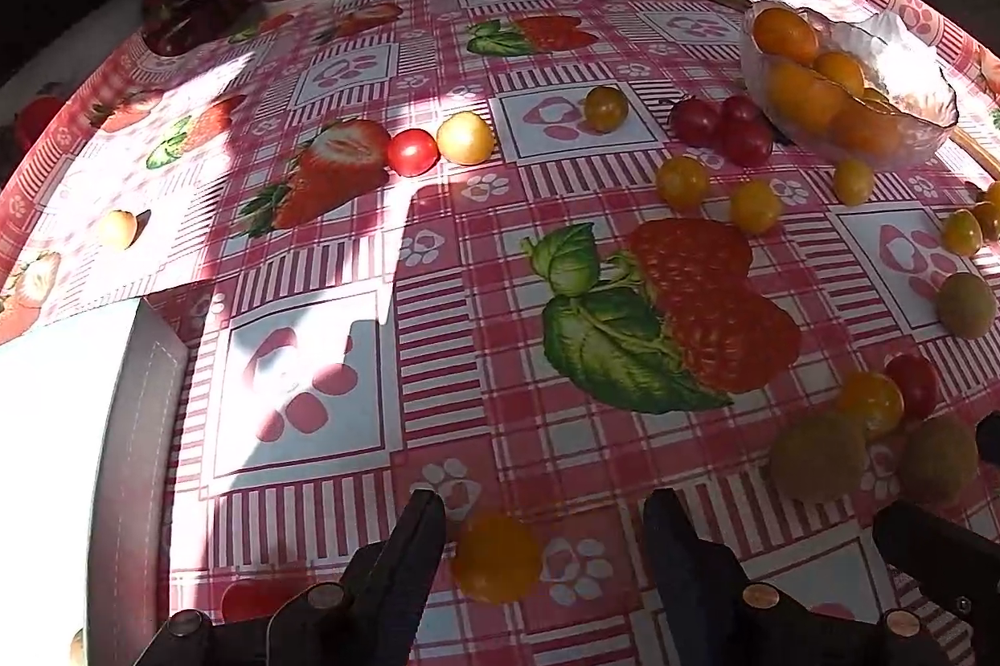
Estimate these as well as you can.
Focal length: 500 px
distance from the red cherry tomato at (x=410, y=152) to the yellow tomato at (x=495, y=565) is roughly 165 millimeters
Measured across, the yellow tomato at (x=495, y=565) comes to 22 millimeters.
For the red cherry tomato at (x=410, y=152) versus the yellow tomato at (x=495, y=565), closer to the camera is the yellow tomato.
